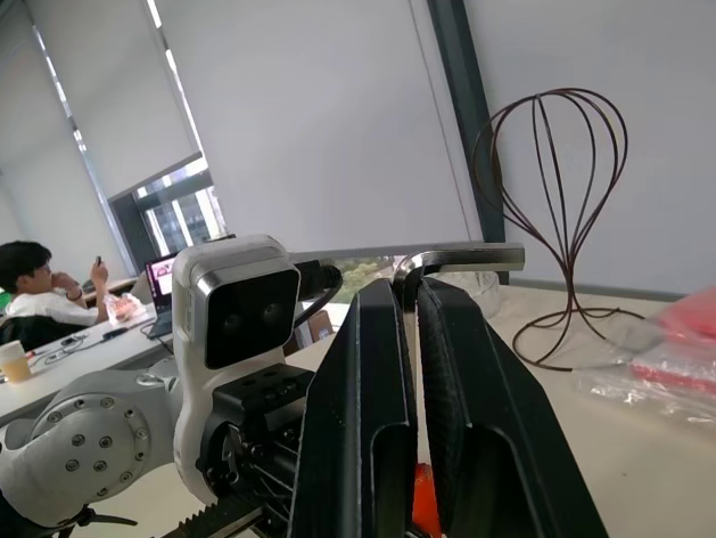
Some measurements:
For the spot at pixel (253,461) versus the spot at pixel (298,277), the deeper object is the spot at pixel (298,277).
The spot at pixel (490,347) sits 7.1 centimetres from the camera.
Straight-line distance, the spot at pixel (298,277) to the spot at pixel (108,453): 13.4 centimetres.
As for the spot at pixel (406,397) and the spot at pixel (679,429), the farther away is the spot at pixel (679,429).
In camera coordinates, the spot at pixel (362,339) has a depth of 7.1 centimetres.
